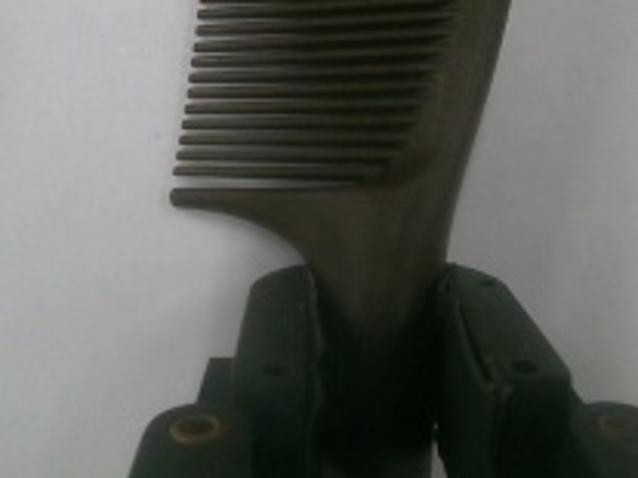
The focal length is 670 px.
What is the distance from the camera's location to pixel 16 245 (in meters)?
0.111

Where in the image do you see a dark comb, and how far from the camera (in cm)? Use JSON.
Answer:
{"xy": [355, 81], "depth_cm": 9.1}

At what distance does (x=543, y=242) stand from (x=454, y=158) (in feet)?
0.114

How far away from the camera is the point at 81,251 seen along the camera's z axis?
111 mm

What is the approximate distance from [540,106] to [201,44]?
59mm

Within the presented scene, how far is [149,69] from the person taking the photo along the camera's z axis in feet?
0.378

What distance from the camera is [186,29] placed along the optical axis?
0.116m

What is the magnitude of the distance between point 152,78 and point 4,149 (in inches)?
1.08

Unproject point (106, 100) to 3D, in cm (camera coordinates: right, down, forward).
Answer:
(-3.6, -2.3, 11.4)

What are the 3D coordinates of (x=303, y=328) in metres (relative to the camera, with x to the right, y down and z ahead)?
(-0.002, 0.011, 0.080)

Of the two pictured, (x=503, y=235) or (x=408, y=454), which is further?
(x=503, y=235)

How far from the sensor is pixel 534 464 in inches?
2.77

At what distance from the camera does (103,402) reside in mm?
109

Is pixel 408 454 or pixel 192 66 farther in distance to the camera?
pixel 192 66

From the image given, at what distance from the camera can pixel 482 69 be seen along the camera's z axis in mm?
93

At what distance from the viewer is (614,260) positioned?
4.62 inches

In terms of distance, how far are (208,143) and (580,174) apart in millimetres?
65
